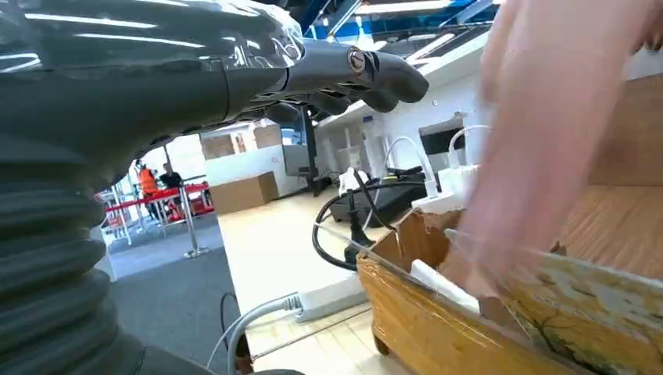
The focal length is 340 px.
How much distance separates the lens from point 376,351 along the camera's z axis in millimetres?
222

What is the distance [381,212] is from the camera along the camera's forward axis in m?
0.464
